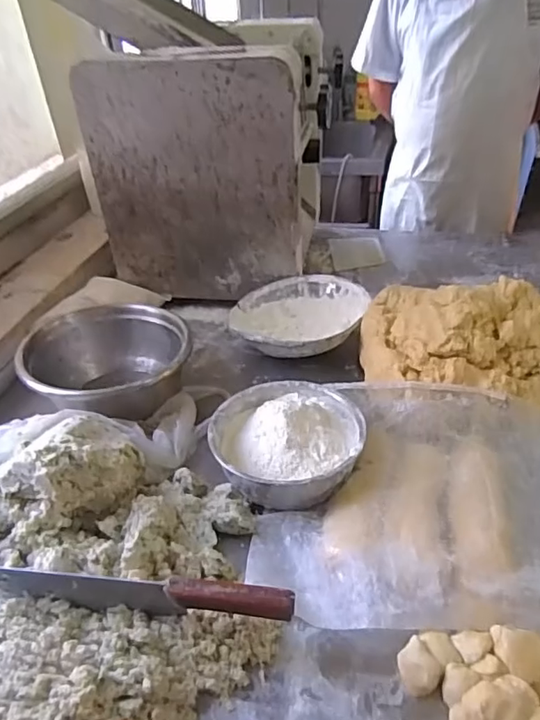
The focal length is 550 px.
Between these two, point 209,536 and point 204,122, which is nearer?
point 209,536

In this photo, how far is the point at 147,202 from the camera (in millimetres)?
1003

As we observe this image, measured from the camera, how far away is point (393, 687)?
47.4cm

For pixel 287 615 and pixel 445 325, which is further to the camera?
pixel 445 325

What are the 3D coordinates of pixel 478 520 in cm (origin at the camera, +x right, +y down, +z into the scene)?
(23.2, 18.2, 58.0)

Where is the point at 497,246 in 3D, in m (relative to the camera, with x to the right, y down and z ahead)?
(0.495, -0.229, 1.234)

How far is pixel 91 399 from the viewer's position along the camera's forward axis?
29.59 inches

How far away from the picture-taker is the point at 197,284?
107.6cm

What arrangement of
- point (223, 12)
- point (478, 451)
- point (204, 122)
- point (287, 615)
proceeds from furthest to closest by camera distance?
point (223, 12) → point (204, 122) → point (478, 451) → point (287, 615)

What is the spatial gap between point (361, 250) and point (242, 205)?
0.359 m

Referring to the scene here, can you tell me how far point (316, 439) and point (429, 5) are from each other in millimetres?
1226

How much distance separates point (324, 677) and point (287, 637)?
2.20 inches

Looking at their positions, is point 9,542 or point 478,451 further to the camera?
point 478,451

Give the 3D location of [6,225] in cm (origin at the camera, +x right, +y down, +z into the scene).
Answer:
(-49.8, -24.0, 110.2)

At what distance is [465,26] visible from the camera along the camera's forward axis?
4.568 feet

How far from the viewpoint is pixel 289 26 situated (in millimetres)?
1154

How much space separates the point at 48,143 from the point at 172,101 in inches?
17.76

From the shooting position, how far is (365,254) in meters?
1.235

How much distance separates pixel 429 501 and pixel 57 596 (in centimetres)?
41.8

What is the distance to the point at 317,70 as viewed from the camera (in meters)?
1.176

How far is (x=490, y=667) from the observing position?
1.492ft

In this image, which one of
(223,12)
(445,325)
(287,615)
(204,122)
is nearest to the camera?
(287,615)

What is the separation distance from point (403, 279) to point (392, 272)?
4.0cm
